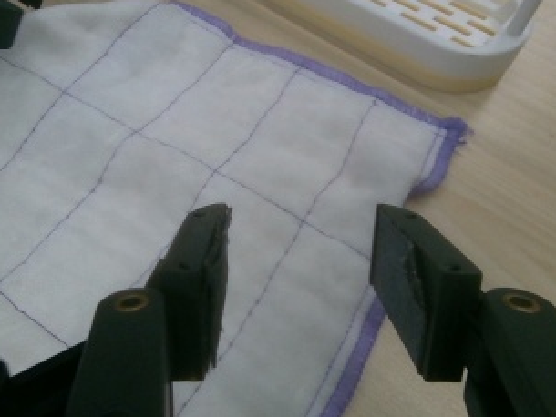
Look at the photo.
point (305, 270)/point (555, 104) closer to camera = Point (305, 270)
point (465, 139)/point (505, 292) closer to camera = Point (505, 292)
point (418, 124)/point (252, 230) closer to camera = Point (252, 230)
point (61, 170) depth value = 18.6 cm
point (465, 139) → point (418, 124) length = 2.4 cm
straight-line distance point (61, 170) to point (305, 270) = 12.6 cm
